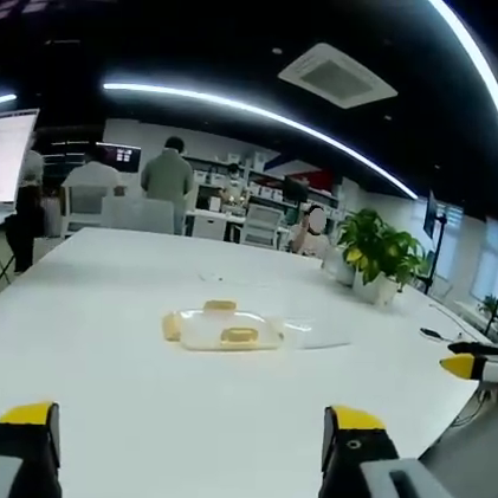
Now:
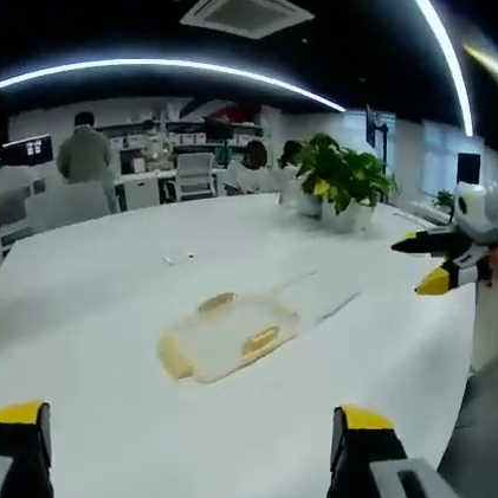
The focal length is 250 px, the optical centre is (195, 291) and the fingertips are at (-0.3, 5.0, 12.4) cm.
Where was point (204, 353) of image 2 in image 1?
[191, 329]
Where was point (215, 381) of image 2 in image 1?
[195, 351]
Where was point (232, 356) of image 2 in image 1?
[213, 338]
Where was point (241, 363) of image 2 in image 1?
[220, 347]
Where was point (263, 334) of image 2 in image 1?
[242, 330]
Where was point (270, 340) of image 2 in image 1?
[248, 338]
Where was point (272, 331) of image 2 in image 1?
[250, 332]
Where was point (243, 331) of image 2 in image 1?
[228, 325]
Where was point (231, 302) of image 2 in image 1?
[232, 310]
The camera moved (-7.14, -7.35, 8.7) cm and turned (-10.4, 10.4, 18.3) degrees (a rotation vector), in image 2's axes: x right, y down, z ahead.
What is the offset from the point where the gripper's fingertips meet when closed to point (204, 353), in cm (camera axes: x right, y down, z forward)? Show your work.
Same point in image 1: (191, 329)
Lens distortion: small
With the camera's turn undone = (191, 329) rotated by (10.4, -10.4, -18.3) degrees = (151, 291)
Shift in y = 291 − 353 = -62 px
Pixels from centre = 291 − 291 = 0 px
Depth = (focal length × move down − pixels from centre × move ahead) / shift = (250 × (-7.35) − 0 × 8.7) / (-62) = (-1837.5 − 0) / (-62) = -1837.5 / (-62) = 29.6 cm
Right of the camera ≈ 1.2 cm
Down from the camera ≈ 7.5 cm
Offset = (right, down, depth) − fingertips = (1.2, 7.5, 29.6) − (-0.3, 5.0, 12.4) = (1.5, 2.5, 17.2) cm
Between the fingers? no
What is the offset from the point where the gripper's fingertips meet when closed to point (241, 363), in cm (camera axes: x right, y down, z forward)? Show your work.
Same point in image 1: (220, 347)
Lens distortion: small
With the camera's turn undone = (220, 347) rotated by (10.4, -10.4, -18.3) degrees = (184, 298)
Shift in y = 298 − 363 = -65 px
Pixels from centre = 298 − 291 = 7 px
Depth = (focal length × move down − pixels from centre × move ahead) / shift = (250 × (-7.35) − 7 × 8.7) / (-65) = (-1837.5 − 60.9) / (-65) = -1898.4 / (-65) = 29.2 cm
Right of the camera ≈ 5.7 cm
Down from the camera ≈ 8.7 cm
Offset = (right, down, depth) − fingertips = (5.7, 8.7, 29.2) − (-0.3, 5.0, 12.4) = (6.0, 3.7, 16.8) cm
Between the fingers? no
